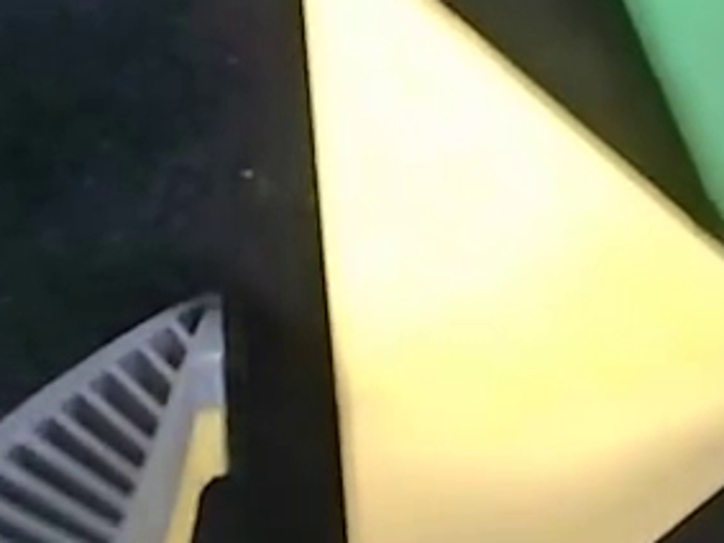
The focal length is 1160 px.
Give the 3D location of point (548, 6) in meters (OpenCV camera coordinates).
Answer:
(0.015, -0.022, 0.095)

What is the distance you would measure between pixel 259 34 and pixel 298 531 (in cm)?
5.4

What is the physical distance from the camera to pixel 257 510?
0.121 metres

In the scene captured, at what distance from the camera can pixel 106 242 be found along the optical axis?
0.104 metres

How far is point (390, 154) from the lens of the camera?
100mm

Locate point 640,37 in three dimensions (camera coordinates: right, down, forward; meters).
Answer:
(0.022, -0.019, 0.093)

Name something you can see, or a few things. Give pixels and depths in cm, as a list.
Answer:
- yellow triangle [500,313]: 10.8 cm

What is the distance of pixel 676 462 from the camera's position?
11.6cm

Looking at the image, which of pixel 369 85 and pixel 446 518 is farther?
pixel 446 518

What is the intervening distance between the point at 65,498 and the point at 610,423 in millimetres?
50

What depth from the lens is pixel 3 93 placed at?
0.313ft

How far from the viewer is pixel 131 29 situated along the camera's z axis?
3.66 inches

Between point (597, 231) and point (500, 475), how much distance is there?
0.087 ft

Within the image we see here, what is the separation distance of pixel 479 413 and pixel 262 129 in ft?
0.114

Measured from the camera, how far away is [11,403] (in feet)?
0.368

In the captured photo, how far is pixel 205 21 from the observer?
93mm
